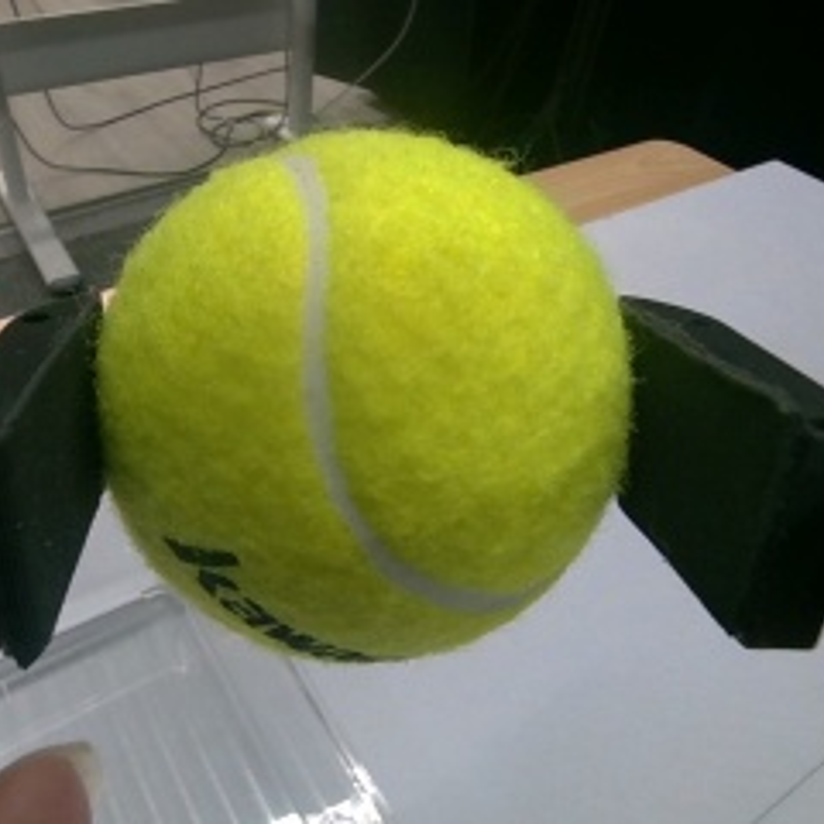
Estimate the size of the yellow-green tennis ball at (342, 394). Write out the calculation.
True span: about 6.8 cm
Edge pixels: (101, 394), (630, 394)
Apparent span = 630 - 101 = 529 px
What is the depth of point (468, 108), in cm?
186.1
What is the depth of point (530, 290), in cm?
8.5
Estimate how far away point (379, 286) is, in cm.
8.0
